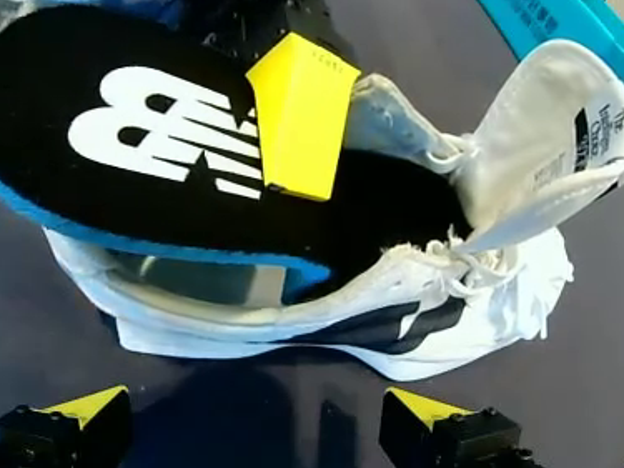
Question: Now find how far pixel (x=300, y=365) is from pixel (x=190, y=205). Measure in cm. Reply in plain English.
Answer: Roughly 14.6 centimeters in a straight line.

Question: Is it pixel (x=300, y=365) or pixel (x=490, y=187) that's farther from the camera? Reply in plain English.
Answer: Pixel (x=300, y=365), it's more distant.

Question: What distance is pixel (x=371, y=99) from the camera at in cm? Reply in plain English.
Answer: I'd say 10.8 centimeters.

Question: Not the pixel distance, the real one: how far is pixel (x=490, y=187) from pixel (x=371, y=99) in cm? Reply in plain English.
Answer: Straight line: 5.9 centimeters.

Question: hey which is further back, pixel (x=273, y=122) or pixel (x=62, y=362)
Reply in plain English.
Answer: Pixel (x=62, y=362) is the more distant one.

Question: Give me the depth of pixel (x=190, y=205). Measure in cm. Reply in plain English.
Answer: 6.3 centimeters, roughly.

